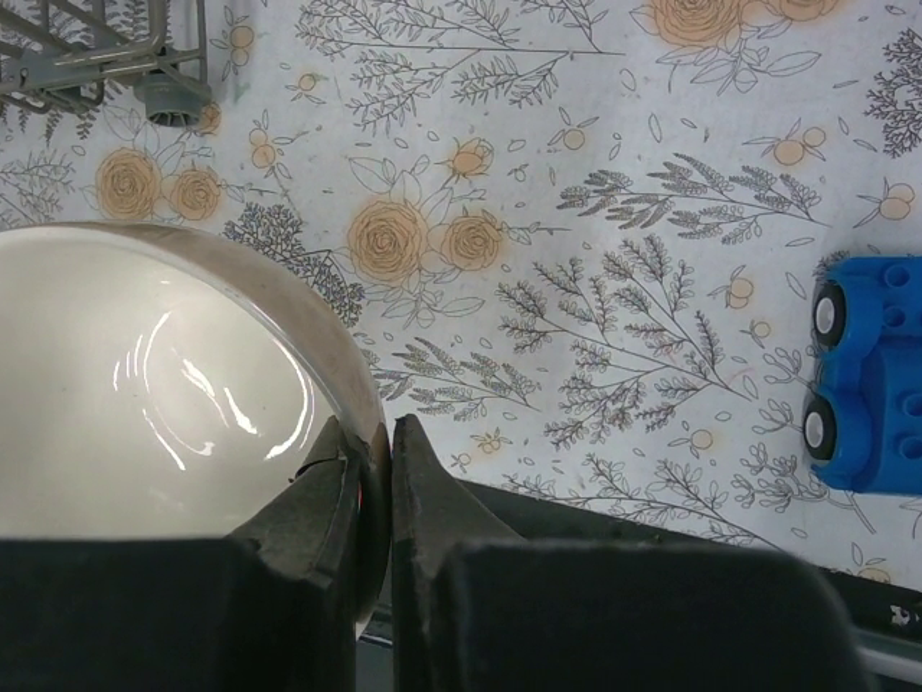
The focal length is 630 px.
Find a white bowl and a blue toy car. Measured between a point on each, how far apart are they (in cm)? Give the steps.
White bowl: pixel (117, 368), depth ~ 16.9 cm
Blue toy car: pixel (893, 411), depth ~ 23.1 cm
Gap across the image ~ 26.5 cm
Depth gap = 23.1 - 16.9 = 6.2 cm
Straight-line distance = sqrt(gap across the image**2 + depth gap**2) = sqrt(26.5**2 + 6.2**2) = 27.2 cm
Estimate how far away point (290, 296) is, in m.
0.122
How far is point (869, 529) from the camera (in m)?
0.269
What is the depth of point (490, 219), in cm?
29.4
